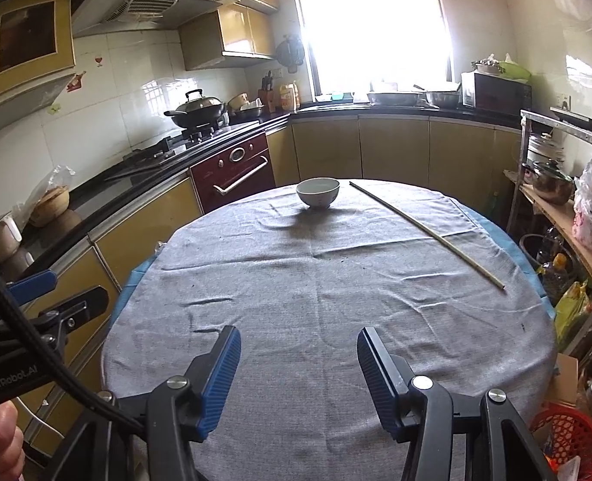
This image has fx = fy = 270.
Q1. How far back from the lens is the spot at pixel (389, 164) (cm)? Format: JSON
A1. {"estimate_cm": 150.6}

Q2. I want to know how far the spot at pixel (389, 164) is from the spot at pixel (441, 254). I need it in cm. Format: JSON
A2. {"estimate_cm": 119.9}

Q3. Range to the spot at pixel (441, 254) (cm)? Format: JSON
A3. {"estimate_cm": 45.3}

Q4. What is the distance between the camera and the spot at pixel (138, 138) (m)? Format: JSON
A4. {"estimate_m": 1.167}

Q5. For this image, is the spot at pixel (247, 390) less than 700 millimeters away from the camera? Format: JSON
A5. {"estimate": true}

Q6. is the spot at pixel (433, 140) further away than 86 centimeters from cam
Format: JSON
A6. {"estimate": true}

